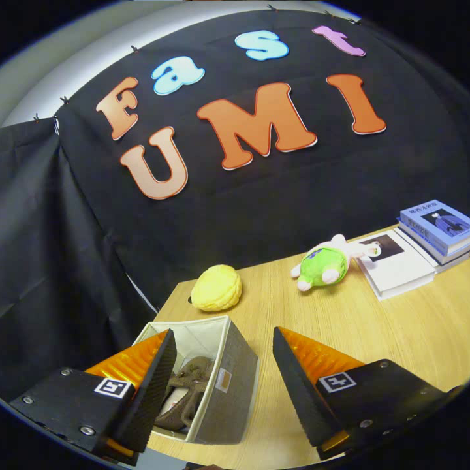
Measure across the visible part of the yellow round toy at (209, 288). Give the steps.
Real span: about 14.0 cm
Endpoints: (192, 288), (242, 288)
Apparent span = 242 - 192 = 50 px
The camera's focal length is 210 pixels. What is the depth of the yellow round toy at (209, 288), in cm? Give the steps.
Distance from the camera = focal length * real span / apparent span = 210 * 14.0 / 50 = 58.8 cm
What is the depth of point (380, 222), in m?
0.65
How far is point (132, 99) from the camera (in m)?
0.67
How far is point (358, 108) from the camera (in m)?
0.48
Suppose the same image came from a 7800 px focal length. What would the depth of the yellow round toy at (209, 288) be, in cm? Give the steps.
Distance from the camera = focal length * real span / apparent span = 7800 * 14.0 / 50 = 2184.0 cm
